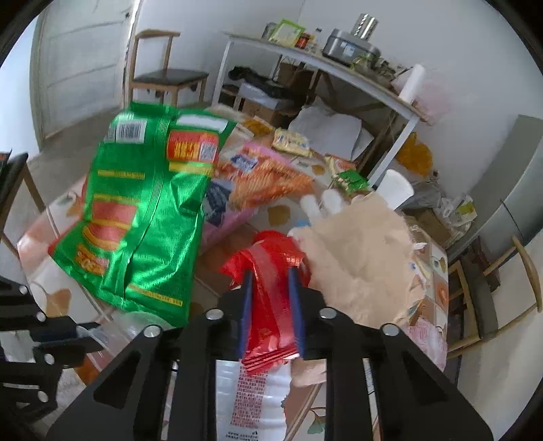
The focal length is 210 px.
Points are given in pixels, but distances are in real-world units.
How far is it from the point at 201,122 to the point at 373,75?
78.3 centimetres

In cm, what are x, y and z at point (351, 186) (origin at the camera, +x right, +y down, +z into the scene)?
(16.4, -7.6, 39.2)

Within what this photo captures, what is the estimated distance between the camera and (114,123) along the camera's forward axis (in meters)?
0.158

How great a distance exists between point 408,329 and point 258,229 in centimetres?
27.5

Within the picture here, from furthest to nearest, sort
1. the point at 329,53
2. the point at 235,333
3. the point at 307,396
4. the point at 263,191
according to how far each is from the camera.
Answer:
the point at 329,53
the point at 263,191
the point at 307,396
the point at 235,333

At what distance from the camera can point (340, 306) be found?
13.6cm

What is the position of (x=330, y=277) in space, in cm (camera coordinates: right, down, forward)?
(4.6, 4.0, 14.9)

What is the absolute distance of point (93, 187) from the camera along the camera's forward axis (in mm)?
168

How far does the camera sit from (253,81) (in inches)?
43.69

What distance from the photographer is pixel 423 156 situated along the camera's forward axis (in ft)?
4.276

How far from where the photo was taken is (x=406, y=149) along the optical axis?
1.325 metres

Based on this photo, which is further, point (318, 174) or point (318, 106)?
point (318, 106)

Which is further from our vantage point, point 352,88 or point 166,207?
point 352,88

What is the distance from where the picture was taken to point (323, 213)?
220 mm

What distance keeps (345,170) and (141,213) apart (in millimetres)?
414

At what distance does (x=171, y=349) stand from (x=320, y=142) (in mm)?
1477

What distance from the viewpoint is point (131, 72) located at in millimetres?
741

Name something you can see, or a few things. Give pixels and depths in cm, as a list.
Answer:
- bottle [251, 397]: 9.3 cm
- red wrapper [272, 271]: 12.8 cm
